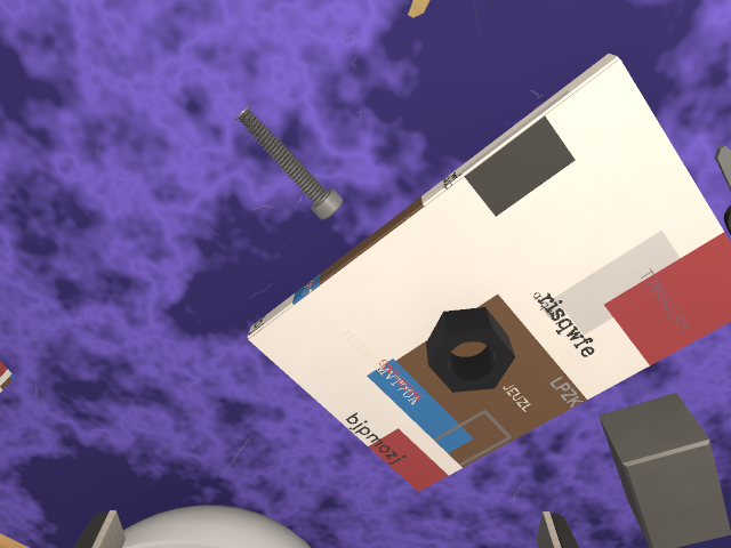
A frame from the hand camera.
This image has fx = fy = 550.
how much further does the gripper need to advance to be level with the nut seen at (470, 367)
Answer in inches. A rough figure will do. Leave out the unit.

5

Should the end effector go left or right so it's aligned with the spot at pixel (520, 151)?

right

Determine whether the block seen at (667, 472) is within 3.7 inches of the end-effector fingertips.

No.

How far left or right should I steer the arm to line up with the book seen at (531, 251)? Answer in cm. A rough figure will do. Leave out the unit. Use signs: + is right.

8

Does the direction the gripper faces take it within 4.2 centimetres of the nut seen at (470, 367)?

No.

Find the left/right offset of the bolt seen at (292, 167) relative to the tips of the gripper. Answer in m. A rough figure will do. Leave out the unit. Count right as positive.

-0.02

